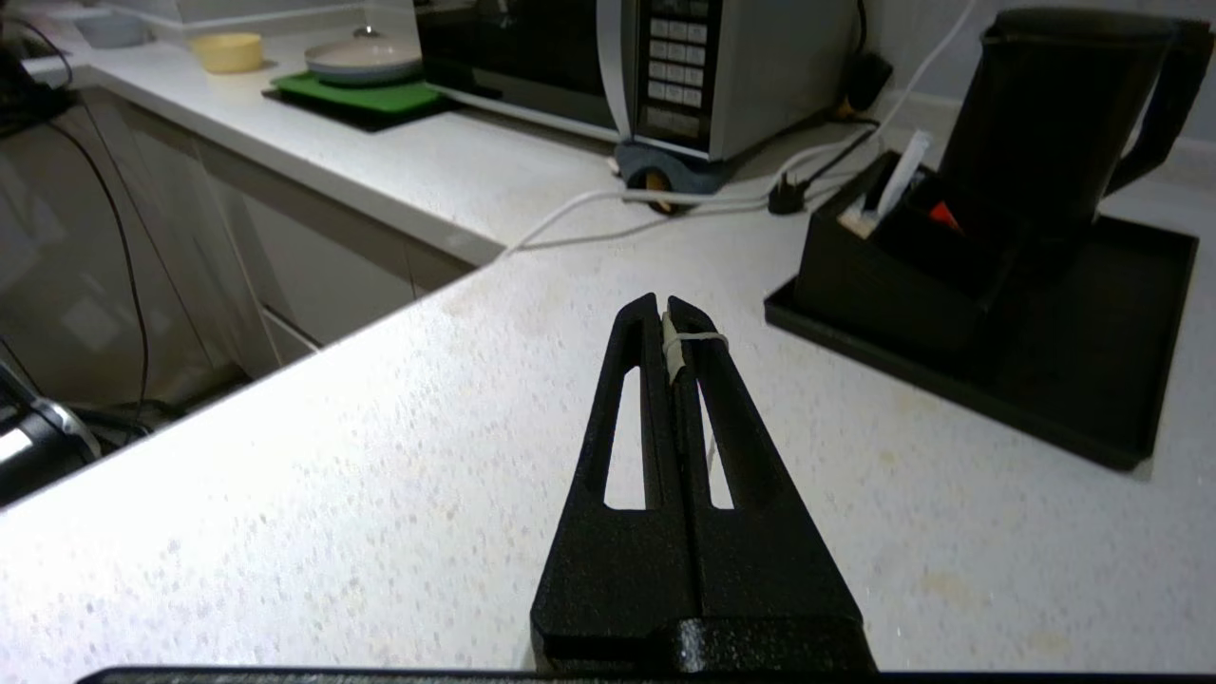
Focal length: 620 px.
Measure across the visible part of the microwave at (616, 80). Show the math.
Physical span ≈ 55.4 cm
Opposite edges: (427, 80), (839, 80)
Span in pixels = 839 - 427 = 412 px
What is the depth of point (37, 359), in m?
1.25
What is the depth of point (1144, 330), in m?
0.45
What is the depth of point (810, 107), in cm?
78.2
